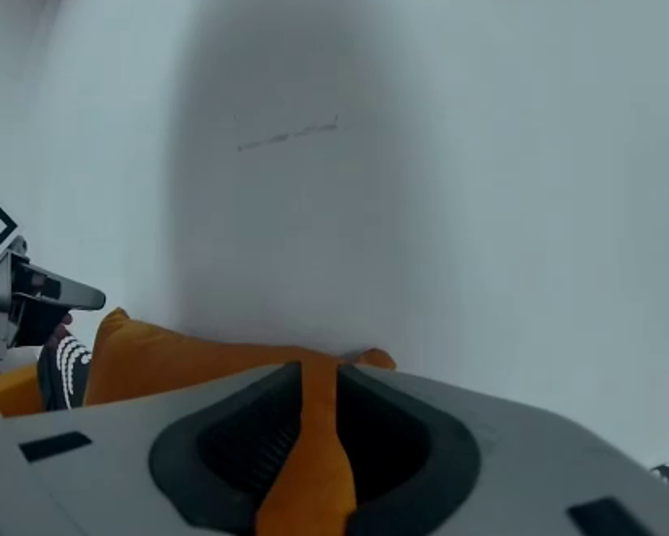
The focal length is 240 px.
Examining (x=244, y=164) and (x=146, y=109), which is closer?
(x=244, y=164)

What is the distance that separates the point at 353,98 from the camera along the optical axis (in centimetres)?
16.2

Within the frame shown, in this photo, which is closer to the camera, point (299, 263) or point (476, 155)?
point (476, 155)

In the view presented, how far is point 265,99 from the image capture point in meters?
0.184

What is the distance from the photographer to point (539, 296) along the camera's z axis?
153 millimetres

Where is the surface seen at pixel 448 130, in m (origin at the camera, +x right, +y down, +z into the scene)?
(0.082, -0.094, 0.149)

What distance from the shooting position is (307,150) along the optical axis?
18.3cm

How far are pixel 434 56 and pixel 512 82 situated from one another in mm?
60

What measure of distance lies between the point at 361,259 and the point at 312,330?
0.078 metres

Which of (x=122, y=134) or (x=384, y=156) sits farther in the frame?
(x=122, y=134)

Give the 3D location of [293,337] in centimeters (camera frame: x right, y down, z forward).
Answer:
(-3.8, 6.4, 22.4)

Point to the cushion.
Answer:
(200, 361)

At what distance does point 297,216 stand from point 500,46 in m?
0.209

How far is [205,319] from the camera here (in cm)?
25.9

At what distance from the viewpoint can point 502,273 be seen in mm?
159

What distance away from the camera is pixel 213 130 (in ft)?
0.678

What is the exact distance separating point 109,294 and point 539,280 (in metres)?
0.582

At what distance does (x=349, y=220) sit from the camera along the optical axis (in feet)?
0.606
